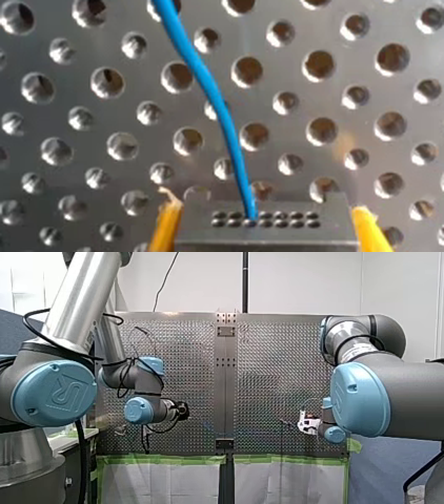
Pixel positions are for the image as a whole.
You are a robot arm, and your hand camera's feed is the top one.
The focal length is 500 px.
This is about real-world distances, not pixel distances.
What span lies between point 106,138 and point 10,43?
0.119 feet

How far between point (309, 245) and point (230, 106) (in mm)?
53

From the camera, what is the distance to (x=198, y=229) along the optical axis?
4.46 inches

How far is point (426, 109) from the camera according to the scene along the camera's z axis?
0.468 ft

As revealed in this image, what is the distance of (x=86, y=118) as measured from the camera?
0.507 feet

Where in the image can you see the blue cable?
(186, 57)

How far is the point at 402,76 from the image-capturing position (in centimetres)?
13.9

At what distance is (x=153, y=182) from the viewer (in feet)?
0.52

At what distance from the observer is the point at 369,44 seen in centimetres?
13.7

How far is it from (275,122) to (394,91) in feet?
0.12

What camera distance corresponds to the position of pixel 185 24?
0.14m

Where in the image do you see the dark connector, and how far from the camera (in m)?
[263, 242], 0.108 m

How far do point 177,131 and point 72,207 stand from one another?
0.149ft

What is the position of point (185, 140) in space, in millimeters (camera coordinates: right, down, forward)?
(-11, 4, 156)

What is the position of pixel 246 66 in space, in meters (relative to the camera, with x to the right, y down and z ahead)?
(0.007, -0.017, 0.145)

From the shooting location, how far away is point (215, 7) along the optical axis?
136 millimetres
